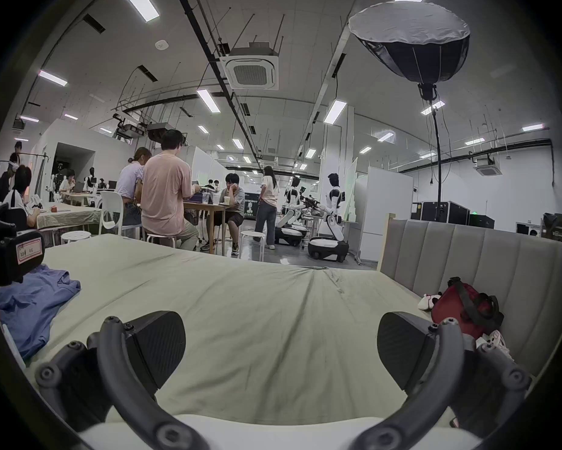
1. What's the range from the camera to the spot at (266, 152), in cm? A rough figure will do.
Maybe 840cm.
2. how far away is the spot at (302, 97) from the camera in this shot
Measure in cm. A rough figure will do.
Close to 506cm.
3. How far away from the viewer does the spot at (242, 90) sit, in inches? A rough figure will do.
Looks like 195in.
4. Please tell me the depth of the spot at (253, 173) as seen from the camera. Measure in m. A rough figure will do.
8.13m, roughly.
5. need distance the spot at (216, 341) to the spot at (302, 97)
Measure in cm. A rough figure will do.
Around 683cm.
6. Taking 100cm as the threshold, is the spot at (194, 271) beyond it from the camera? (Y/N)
N
